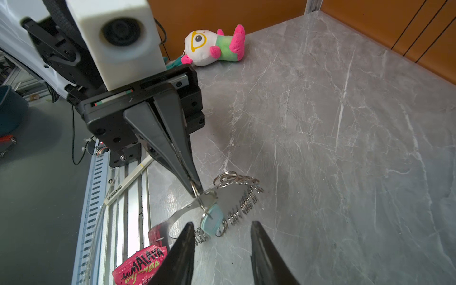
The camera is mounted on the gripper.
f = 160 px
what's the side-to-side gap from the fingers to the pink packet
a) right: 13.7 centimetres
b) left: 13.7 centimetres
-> b)
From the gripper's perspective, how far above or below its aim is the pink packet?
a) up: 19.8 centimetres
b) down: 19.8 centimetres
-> b)
